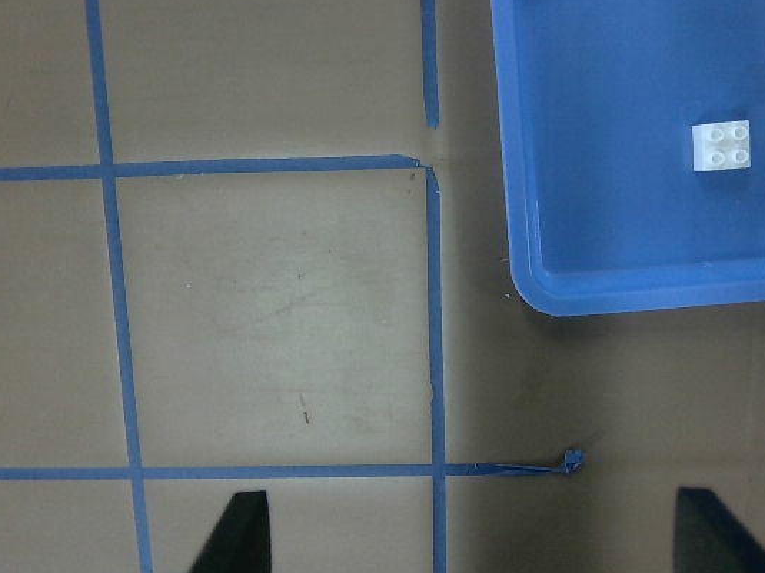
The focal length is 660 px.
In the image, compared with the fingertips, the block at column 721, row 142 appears higher.
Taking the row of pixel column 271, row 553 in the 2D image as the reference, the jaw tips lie above it.
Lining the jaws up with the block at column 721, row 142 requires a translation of 0.187 metres right and 0.103 metres up.
